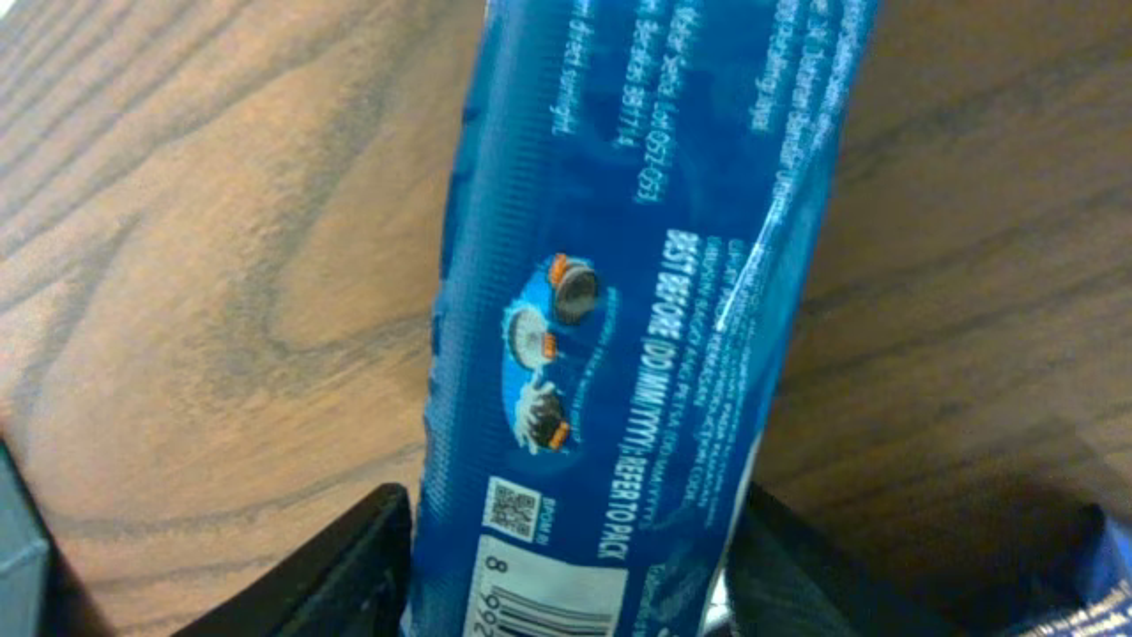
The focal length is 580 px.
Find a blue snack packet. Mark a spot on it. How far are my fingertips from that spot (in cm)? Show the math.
Where the fingertips would meet: pixel (559, 526), depth ~ 9.5 cm
Blue snack packet: pixel (642, 174), depth ~ 5.4 cm
Forward = object depth - fingertip depth = 5.4 - 9.5 = -4.1 cm
Right of the fingertips ~ 0.8 cm
Down from the fingertips ~ -4.8 cm
Distance = sqrt(forward**2 + right**2 + down**2) = sqrt((-4.1)**2 + 0.8**2 + (-4.8)**2) = 6.4 cm
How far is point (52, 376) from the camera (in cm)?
15.3
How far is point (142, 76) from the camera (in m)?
0.127
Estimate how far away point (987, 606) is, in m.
0.086
